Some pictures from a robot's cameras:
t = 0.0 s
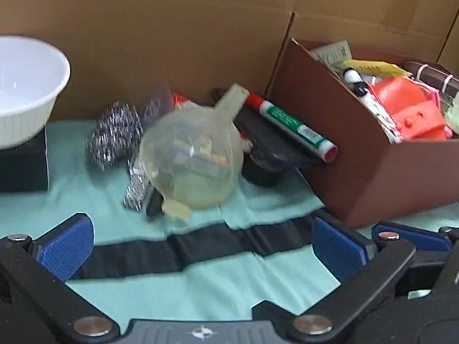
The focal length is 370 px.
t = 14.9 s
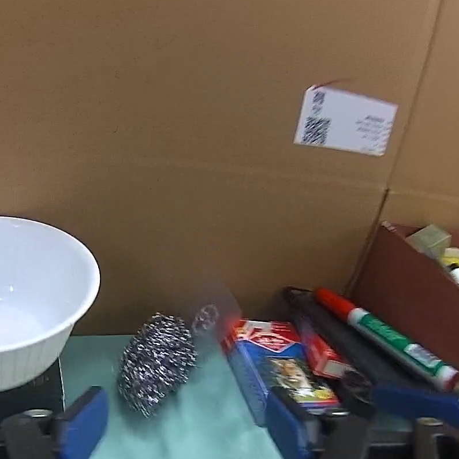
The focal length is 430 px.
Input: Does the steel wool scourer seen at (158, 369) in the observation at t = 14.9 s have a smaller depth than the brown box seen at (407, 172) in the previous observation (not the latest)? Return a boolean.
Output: True
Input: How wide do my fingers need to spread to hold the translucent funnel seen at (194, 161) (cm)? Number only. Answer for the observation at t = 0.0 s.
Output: 7.9
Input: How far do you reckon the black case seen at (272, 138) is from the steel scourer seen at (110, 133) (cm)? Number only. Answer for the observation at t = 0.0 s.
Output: 14.3
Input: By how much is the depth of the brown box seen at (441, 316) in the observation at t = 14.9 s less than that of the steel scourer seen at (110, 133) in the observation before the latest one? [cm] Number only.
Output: 4.6
